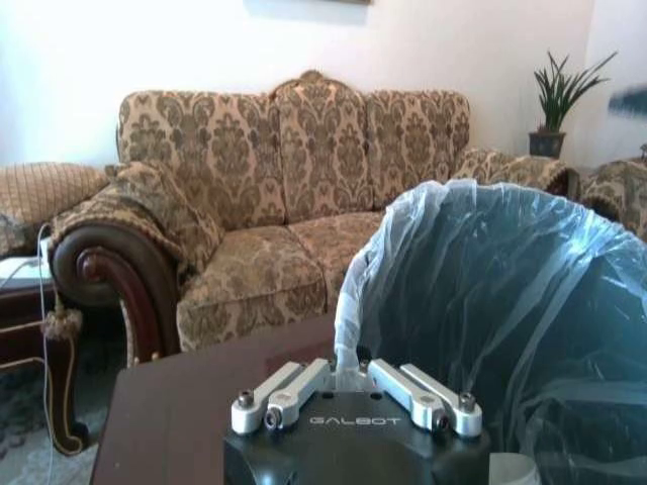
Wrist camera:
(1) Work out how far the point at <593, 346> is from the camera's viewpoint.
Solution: I'd estimate 10.0 inches.
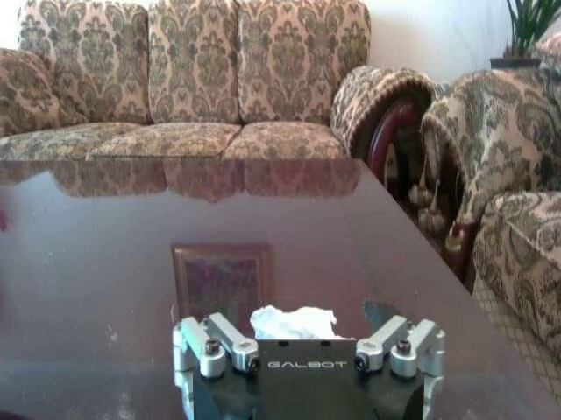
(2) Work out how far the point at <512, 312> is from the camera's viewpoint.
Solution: I'd estimate 27.6 inches.
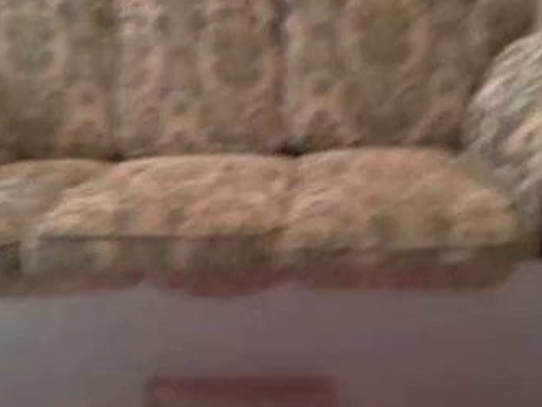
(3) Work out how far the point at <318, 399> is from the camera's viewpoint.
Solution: I'd estimate 18.8 inches.
